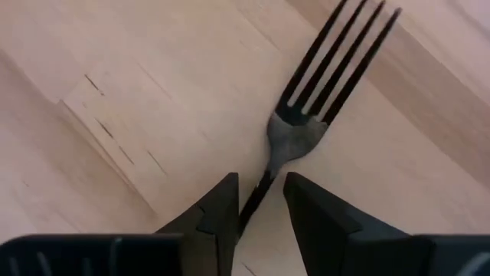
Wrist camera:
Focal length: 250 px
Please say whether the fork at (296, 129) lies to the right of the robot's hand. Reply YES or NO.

YES

